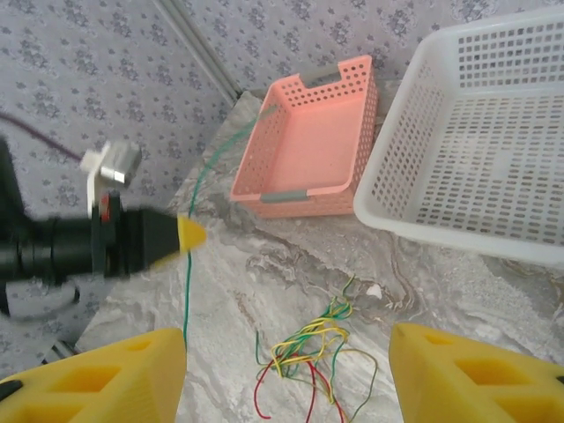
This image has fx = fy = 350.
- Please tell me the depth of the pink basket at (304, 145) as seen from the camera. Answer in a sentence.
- From where the picture was taken, the pink basket at (304, 145) is about 0.672 m away.
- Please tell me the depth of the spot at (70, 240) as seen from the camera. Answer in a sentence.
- From where the picture was taken, the spot at (70, 240) is about 0.284 m away.
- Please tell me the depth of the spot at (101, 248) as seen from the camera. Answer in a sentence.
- From where the picture was taken, the spot at (101, 248) is about 0.275 m away.
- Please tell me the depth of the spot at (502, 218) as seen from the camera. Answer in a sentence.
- From where the picture was taken, the spot at (502, 218) is about 0.421 m away.
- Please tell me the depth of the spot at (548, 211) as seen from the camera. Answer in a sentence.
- From where the picture was taken, the spot at (548, 211) is about 0.400 m away.
